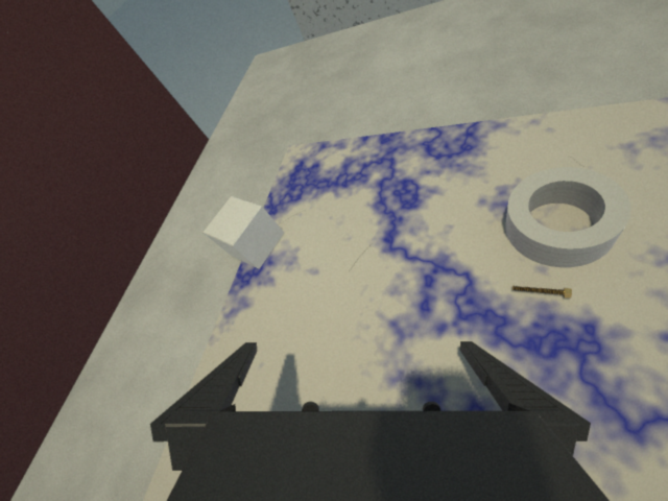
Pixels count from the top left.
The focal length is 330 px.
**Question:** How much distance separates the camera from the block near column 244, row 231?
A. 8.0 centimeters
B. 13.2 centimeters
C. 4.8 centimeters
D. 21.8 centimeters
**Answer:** D.

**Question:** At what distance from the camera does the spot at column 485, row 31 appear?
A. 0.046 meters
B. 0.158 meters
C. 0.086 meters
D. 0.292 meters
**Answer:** D.

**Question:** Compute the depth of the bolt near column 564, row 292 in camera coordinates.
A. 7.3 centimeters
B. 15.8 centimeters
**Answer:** B.

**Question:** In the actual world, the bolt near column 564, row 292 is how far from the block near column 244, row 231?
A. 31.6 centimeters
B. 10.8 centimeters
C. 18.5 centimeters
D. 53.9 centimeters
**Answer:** C.

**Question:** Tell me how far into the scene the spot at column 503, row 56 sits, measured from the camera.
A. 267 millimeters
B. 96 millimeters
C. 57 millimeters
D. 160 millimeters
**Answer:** A.

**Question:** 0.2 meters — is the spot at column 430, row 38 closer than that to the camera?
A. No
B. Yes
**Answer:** A.

